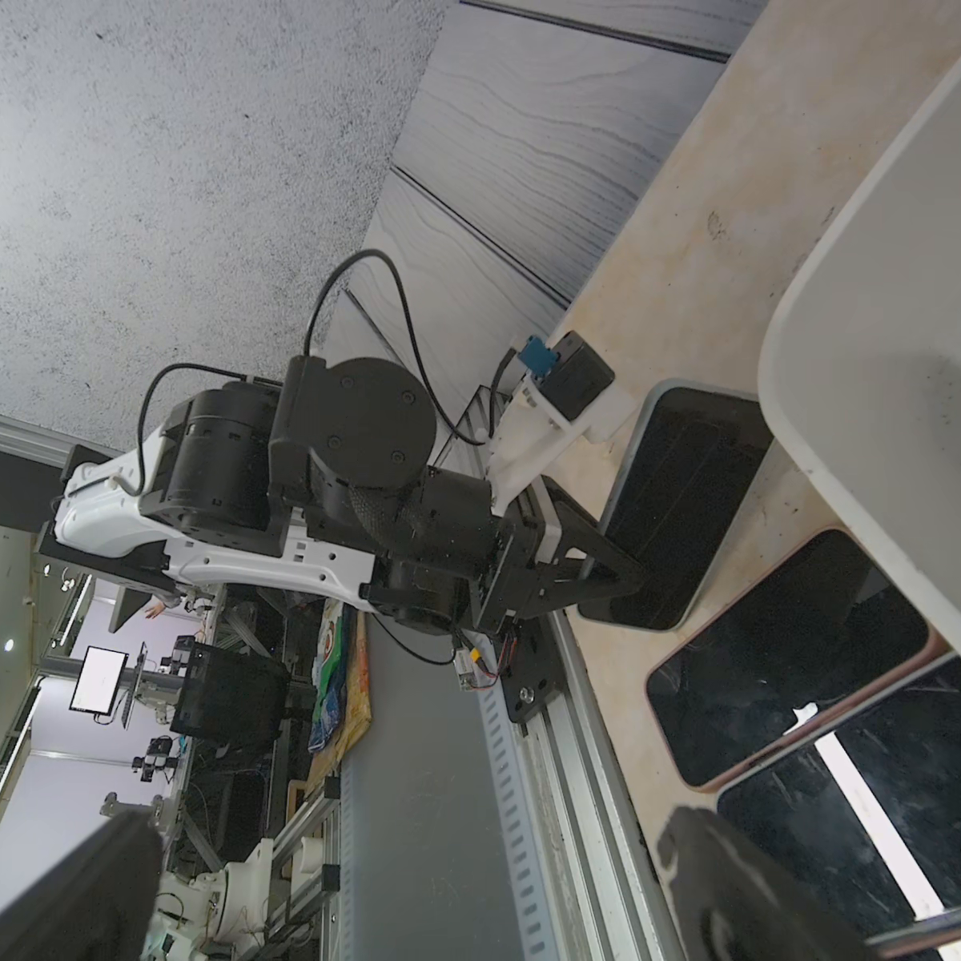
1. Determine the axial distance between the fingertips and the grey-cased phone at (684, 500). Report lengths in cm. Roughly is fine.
21 cm
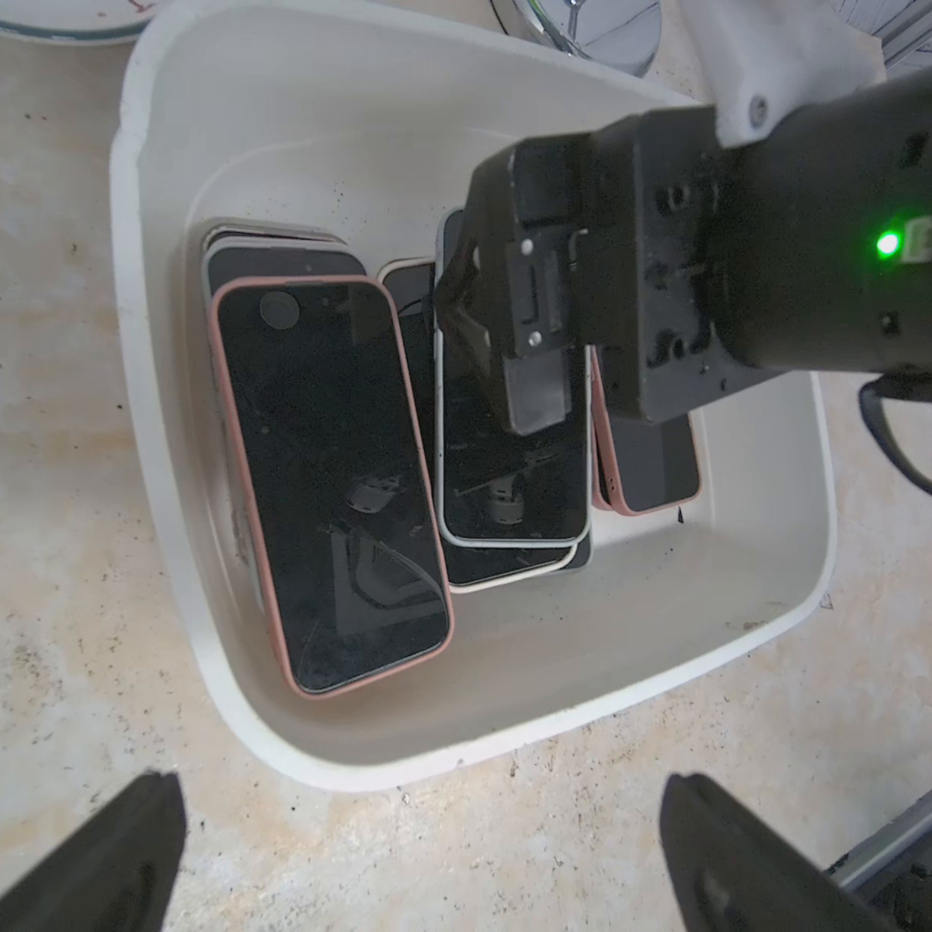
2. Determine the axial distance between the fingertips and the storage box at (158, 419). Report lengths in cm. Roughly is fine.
9 cm
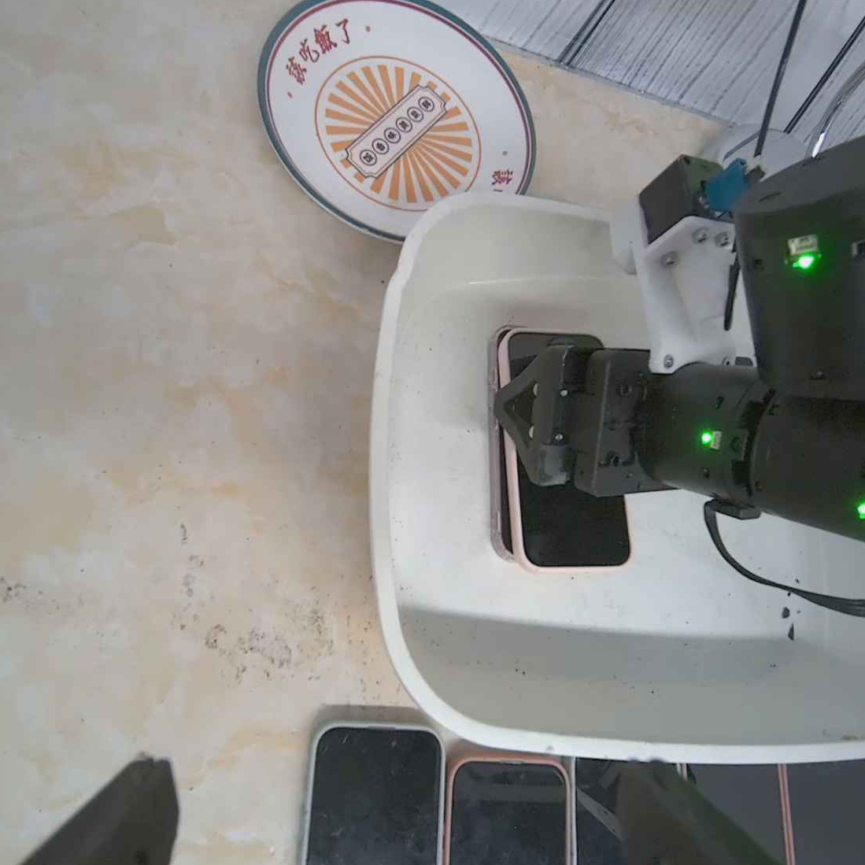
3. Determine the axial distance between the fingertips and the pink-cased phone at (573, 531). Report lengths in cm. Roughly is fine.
22 cm
